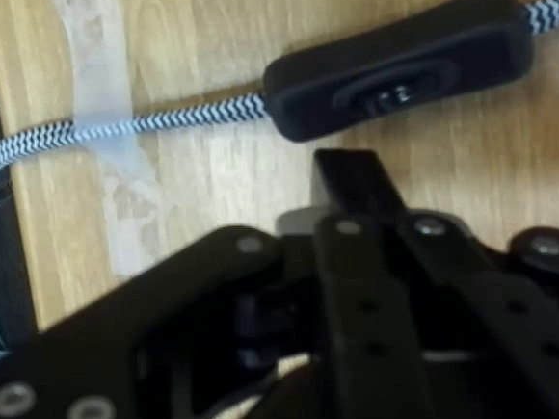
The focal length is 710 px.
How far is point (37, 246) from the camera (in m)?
0.211
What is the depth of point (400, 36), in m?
0.149
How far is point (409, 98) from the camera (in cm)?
14.7
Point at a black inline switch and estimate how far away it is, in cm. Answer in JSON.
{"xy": [453, 49], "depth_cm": 14.3}
